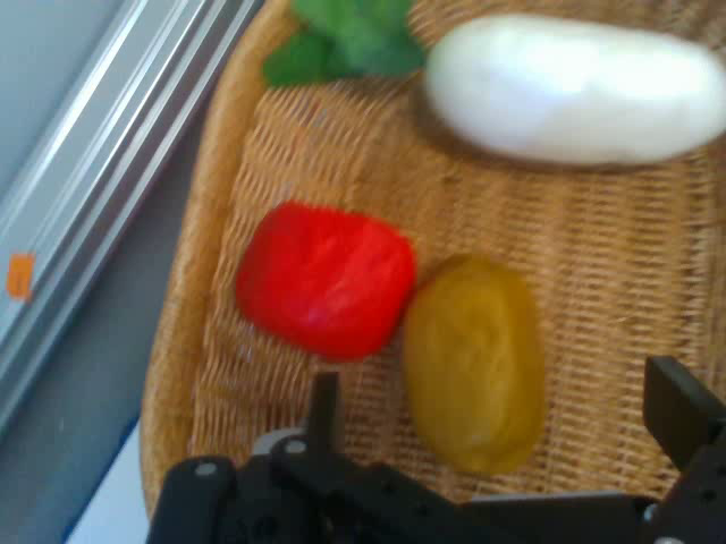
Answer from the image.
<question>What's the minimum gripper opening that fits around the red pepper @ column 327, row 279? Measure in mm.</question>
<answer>71 mm</answer>
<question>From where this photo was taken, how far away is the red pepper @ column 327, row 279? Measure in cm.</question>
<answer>27.5 cm</answer>
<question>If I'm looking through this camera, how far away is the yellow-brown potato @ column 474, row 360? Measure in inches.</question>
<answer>10.1 in</answer>
